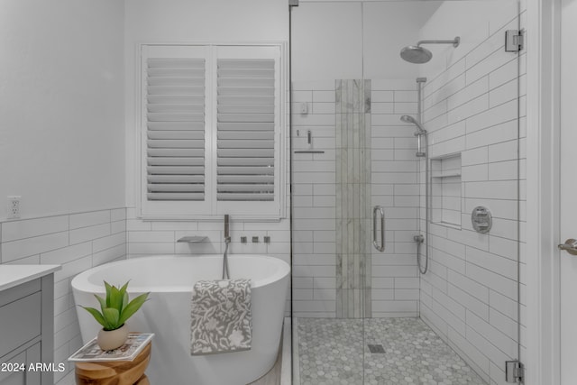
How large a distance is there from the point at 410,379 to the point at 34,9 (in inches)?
120

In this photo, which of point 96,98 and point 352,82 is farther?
point 96,98

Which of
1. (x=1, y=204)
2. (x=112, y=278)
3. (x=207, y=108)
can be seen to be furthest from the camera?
(x=207, y=108)

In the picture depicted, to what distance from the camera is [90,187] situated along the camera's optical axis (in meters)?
2.23

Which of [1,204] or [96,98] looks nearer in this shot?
[1,204]

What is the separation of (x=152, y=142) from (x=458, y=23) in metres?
2.43

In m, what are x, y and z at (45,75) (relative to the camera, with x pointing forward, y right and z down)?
(1.83, -1.51, -0.73)

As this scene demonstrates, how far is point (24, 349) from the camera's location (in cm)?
91

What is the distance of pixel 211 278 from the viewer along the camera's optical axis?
2.53 m

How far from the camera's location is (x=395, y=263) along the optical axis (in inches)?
64.1

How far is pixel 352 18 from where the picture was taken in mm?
1690

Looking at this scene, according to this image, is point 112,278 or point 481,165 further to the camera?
point 112,278

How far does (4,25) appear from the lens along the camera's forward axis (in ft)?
5.14

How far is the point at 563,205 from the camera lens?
148 centimetres

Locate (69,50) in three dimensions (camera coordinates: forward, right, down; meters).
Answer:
(2.03, -1.51, -0.98)

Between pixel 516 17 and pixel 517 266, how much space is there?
54.3 inches

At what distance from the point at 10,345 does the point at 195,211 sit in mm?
1803

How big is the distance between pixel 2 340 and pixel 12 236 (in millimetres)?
1045

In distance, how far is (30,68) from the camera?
172 cm

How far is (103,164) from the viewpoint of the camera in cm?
237

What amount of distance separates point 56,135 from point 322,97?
5.68ft

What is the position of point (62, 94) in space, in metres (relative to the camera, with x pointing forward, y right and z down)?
(1.96, -1.51, -0.66)

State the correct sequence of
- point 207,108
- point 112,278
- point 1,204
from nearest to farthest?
point 1,204, point 112,278, point 207,108
